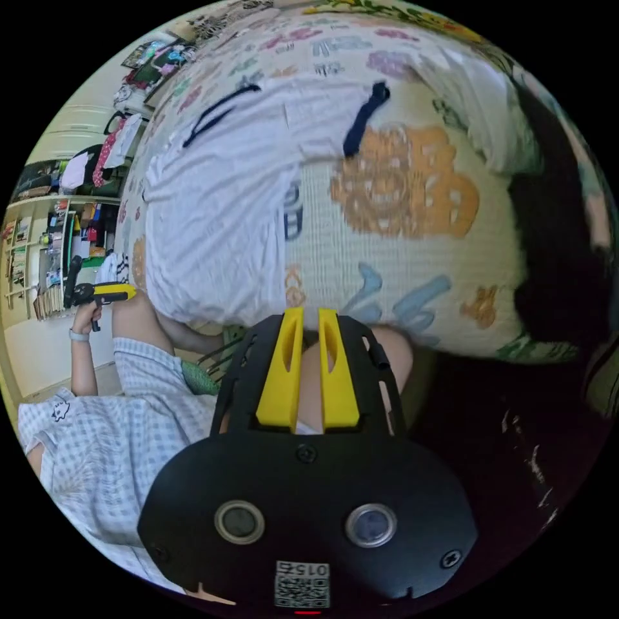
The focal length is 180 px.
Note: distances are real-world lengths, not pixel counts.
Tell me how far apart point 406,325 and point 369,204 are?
0.155m

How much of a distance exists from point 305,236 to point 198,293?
0.245 meters

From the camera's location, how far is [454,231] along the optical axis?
157 mm

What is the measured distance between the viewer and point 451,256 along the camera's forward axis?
165 millimetres

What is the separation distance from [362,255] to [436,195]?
0.399 feet

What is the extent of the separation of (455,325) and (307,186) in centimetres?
26.4

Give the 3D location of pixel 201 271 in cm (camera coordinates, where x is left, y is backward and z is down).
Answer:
(20.1, -30.5, -8.0)

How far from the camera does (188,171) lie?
0.281 meters

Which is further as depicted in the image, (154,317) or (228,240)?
(154,317)

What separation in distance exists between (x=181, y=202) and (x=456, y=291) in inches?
20.55

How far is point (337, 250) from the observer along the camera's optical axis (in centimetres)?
21.1

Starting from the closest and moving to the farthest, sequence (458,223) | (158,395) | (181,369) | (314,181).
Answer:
(458,223) → (314,181) → (158,395) → (181,369)

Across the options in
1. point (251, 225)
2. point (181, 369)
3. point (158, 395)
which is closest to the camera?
point (251, 225)

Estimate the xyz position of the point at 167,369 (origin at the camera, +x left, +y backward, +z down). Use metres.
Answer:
(0.351, -0.365, 0.141)

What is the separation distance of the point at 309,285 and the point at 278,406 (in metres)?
0.186

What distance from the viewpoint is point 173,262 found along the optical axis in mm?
338

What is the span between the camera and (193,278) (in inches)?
12.57

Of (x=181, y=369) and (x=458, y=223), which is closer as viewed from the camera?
(x=458, y=223)

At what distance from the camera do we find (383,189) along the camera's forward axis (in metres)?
0.176

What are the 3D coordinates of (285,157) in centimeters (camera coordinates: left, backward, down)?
(3.1, -20.8, -22.8)

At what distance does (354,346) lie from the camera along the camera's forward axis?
0.087m

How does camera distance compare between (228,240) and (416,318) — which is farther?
(228,240)

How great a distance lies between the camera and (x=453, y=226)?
0.156 m
